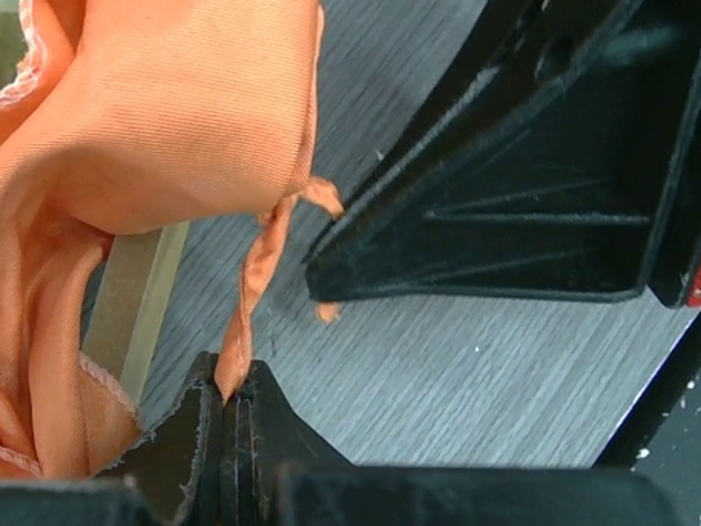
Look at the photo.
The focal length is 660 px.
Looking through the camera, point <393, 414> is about 24 cm away.
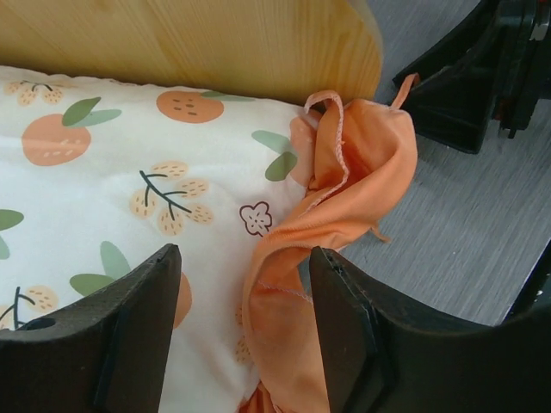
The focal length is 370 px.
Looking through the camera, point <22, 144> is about 19 cm away.
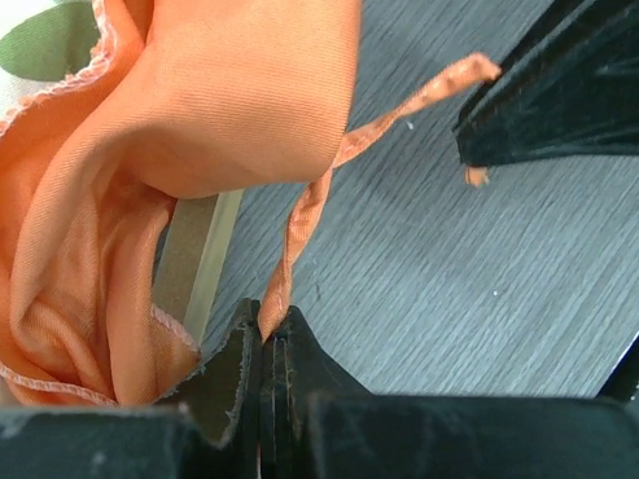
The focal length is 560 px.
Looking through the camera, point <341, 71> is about 10 cm away.
